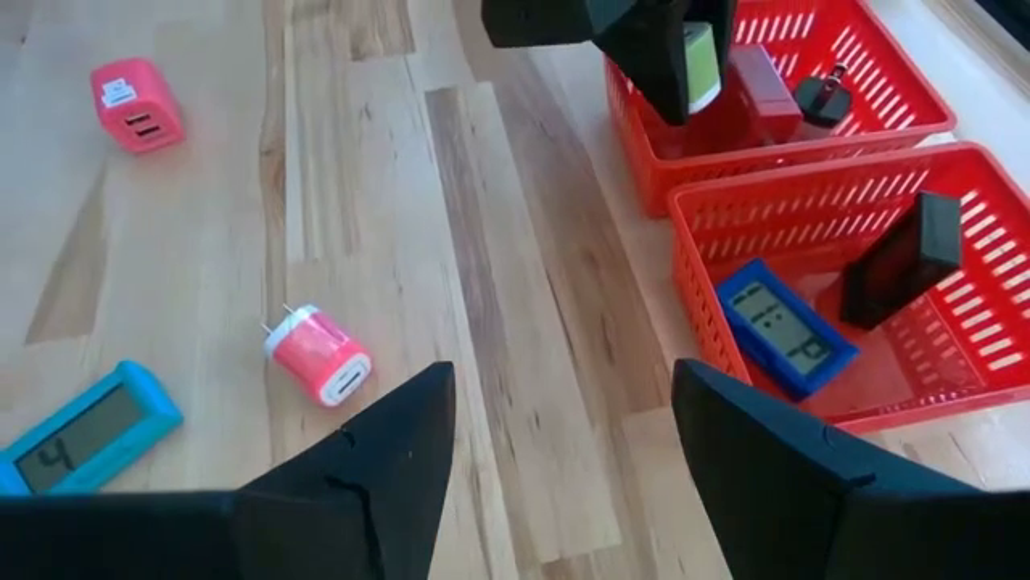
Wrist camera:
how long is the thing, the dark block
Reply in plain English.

That's around 0.068m.

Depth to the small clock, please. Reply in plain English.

It's roughly 0.239m from the lens.

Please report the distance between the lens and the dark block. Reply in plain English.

Looks like 0.217m.

